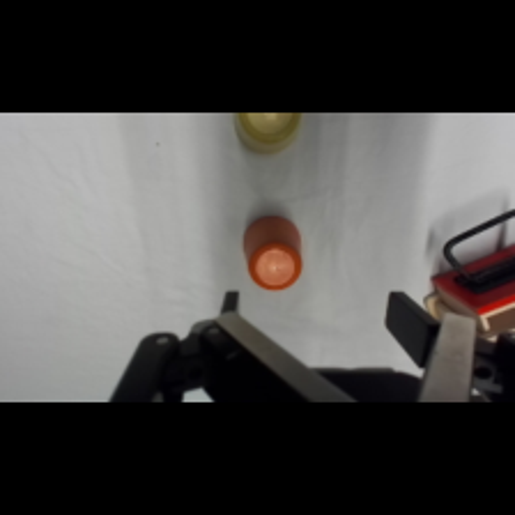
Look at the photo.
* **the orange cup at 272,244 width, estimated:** 5.8 cm.
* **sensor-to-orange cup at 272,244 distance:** 29.3 cm.
